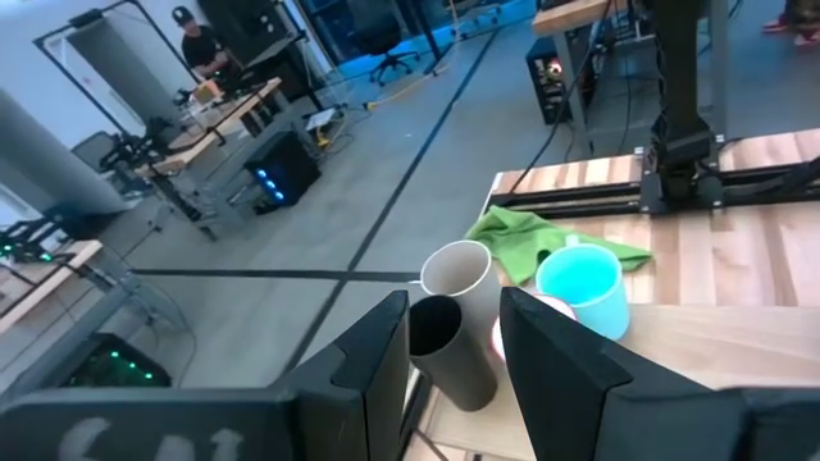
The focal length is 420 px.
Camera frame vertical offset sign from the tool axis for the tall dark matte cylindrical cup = down
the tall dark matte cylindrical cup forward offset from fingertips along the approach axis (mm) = 242
